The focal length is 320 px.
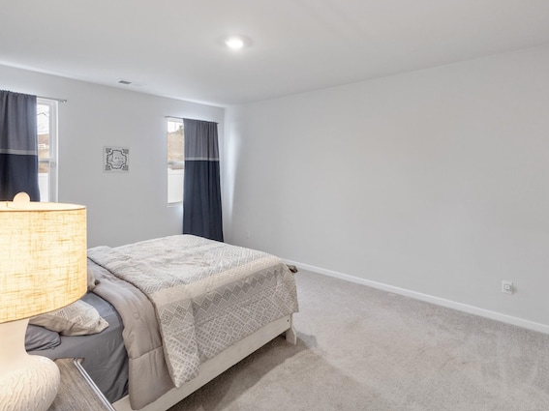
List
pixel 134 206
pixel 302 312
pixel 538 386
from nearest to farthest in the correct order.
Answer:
pixel 538 386 → pixel 302 312 → pixel 134 206

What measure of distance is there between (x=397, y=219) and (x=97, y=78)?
373cm

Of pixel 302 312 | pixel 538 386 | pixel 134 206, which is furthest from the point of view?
pixel 134 206

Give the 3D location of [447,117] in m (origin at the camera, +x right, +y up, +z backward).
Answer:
(1.70, 0.86, -3.12)

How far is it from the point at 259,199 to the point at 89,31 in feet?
9.94

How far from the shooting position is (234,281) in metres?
2.16

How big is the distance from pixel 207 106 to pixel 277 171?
1616mm

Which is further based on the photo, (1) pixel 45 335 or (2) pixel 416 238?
(2) pixel 416 238

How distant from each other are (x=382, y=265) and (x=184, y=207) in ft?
9.63

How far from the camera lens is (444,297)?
10.7 feet

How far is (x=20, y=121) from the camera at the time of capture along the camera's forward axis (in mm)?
3316

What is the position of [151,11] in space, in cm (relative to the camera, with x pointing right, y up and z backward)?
(-81, 129, -215)

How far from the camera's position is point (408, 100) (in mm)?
3371

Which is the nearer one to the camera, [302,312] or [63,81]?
[302,312]

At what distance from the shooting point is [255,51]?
2.82m

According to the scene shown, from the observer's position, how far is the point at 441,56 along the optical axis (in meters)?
2.89

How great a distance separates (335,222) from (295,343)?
187cm

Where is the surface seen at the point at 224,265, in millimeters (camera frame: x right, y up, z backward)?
(-353, -423, -2269)

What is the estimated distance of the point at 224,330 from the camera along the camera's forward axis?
199 centimetres

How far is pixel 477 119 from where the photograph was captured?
2.95 metres

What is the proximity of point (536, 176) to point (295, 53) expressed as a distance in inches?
91.0

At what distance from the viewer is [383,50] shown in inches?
109

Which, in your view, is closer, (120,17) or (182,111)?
(120,17)
